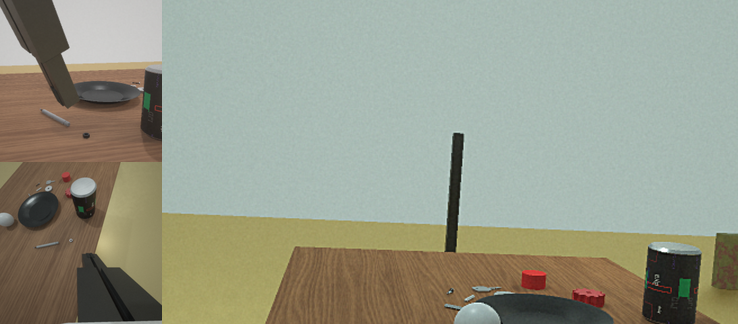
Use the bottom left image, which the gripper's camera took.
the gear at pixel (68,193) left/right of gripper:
left
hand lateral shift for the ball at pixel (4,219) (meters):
left 0.308
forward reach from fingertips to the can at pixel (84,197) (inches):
2.3
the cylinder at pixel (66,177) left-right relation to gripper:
left
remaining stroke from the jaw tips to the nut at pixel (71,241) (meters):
0.116
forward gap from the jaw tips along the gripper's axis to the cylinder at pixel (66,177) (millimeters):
249
